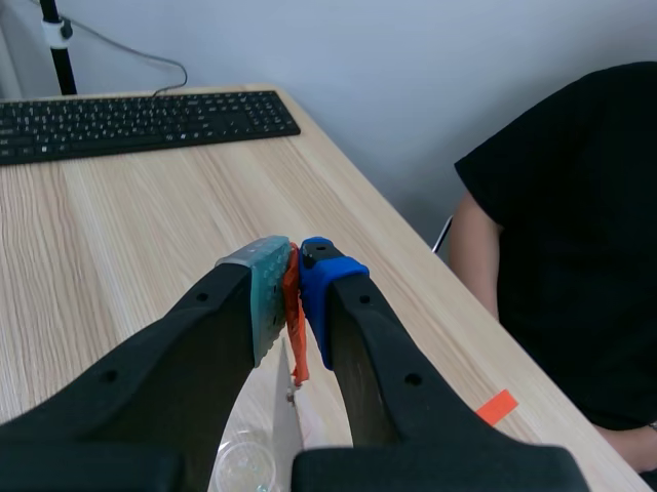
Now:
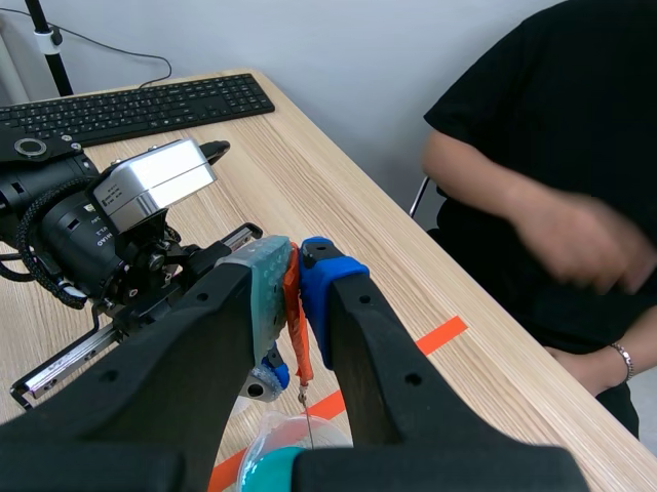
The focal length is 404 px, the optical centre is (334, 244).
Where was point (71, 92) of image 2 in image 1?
[75, 93]
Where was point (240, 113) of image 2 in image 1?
[264, 133]
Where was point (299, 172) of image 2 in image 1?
[328, 207]
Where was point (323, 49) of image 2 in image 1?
[355, 74]
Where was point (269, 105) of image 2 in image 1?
[294, 127]
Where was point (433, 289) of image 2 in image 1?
[478, 355]
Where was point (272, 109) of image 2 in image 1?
[298, 132]
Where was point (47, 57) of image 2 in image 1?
[53, 52]
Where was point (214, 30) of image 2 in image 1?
[239, 40]
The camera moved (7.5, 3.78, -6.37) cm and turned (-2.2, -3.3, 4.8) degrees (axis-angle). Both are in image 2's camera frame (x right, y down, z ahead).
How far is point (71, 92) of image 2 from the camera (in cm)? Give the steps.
Match in image 1: (75, 93)
Lens distortion: small
Without the rotation = (75, 93) rotated by (2.2, 3.3, -4.8) degrees = (91, 102)
Shift in x = 91 - 71 = 20 px
Pixels from centre = 91 - 334 = -243 px
Depth = (focal length * move right - pixels from centre * move ahead) / shift = (404 * 7.5 - (-243) * (-6.37)) / 20 = (3030 - 1547.91) / 20 = 1482.09 / 20 = 74.1 cm
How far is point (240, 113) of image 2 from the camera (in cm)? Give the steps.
Match in image 1: (264, 133)
Lens distortion: small
Without the rotation = (264, 133) rotated by (2.2, 3.3, -4.8) degrees = (277, 123)
Shift in x = 277 - 240 = 37 px
Pixels from centre = 277 - 334 = -57 px
Depth = (focal length * move right - pixels from centre * move ahead) / shift = (404 * 7.5 - (-57) * (-6.37)) / 37 = (3030 - 363.09) / 37 = 2666.91 / 37 = 72.1 cm
